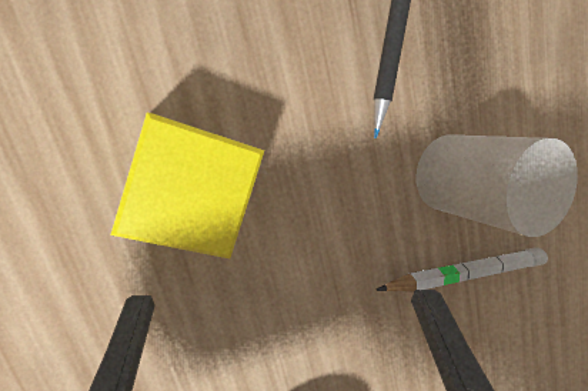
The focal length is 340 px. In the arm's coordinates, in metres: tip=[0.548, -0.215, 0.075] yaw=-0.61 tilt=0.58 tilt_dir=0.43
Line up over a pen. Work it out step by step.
Pen: pixel (397, 20)
Spot straight below the gripper: (239, 240)
Gap right in the image ≈ 0.071 m
Gap up in the image ≈ 0.091 m
Image right, in the arm's axes = (cos(yaw), sin(yaw)) = (cos(-0.61), sin(-0.61)) = (0.820, -0.573)
Image up, in the arm's axes = (-sin(yaw), cos(yaw)) = (0.573, 0.820)
Move = gap right * image right + gap up * image up = 0.071 * (0.820, -0.573) + 0.091 * (0.573, 0.820) = (0.110, 0.034) m
Target = tip + move = (0.548, -0.215) + (0.110, 0.034) = (0.658, -0.181) m
Distance to move = sqrt(0.110^2 + 0.034^2) = 0.115 m
Lined up before moving (within 0.02 m)? 0.115 >= 0.02, so no
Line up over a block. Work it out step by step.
Block: pixel (186, 189)
Spot straight below the gripper: (239, 240)
Gap right in the image ≈ -0.024 m
Gap up in the image ≈ 0.031 m
Image right, in the arm's axes = (cos(yaw), sin(yaw)) = (cos(-0.61), sin(-0.61)) = (0.820, -0.573)
Image up, in the arm's axes = (-sin(yaw), cos(yaw)) = (0.573, 0.820)
Move = gap right * image right + gap up * image up = -0.024 * (0.820, -0.573) + 0.031 * (0.573, 0.820) = (-0.002, 0.039) m
Target = tip + move = (0.548, -0.215) + (-0.002, 0.039) = (0.546, -0.176) m
Distance to move = sqrt((-0.002)^2 + 0.039^2) = 0.039 m
Lined up before moving (within 0.02 m)? 0.039 >= 0.02, so no
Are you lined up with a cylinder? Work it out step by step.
Cylinder: pixel (500, 180)
Spot straight below the gripper: (239, 240)
Gap right in the image ≈ 0.092 m
Gap up in the image ≈ 0.026 m
Image right, in the arm's axes = (cos(yaw), sin(yaw)) = (cos(-0.61), sin(-0.61)) = (0.820, -0.573)
Image up, in the arm's axes = (-sin(yaw), cos(yaw)) = (0.573, 0.820)
Move = gap right * image right + gap up * image up = 0.092 * (0.820, -0.573) + 0.026 * (0.573, 0.820) = (0.090, -0.031) m
Target = tip + move = (0.548, -0.215) + (0.090, -0.031) = (0.638, -0.246) m
Distance to move = sqrt(0.090^2 + (-0.031)^2) = 0.095 m
Lined up (within 0.02 m)? 0.095 >= 0.02, so no
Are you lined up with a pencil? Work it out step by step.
Pencil: pixel (467, 270)
Spot straight below the gripper: (239, 240)
Gap right in the image ≈ 0.120 m
Gap up in the image ≈ -0.028 m
Image right, in the arm's axes = (cos(yaw), sin(yaw)) = (cos(-0.61), sin(-0.61)) = (0.820, -0.573)
Image up, in the arm's axes = (-sin(yaw), cos(yaw)) = (0.573, 0.820)
Move = gap right * image right + gap up * image up = 0.120 * (0.820, -0.573) + (-0.028) * (0.573, 0.820) = (0.082, -0.092) m
Target = tip + move = (0.548, -0.215) + (0.082, -0.092) = (0.630, -0.307) m
Distance to move = sqrt(0.082^2 + (-0.092)^2) = 0.123 m
Lined up (within 0.02 m)? 0.123 >= 0.02, so no
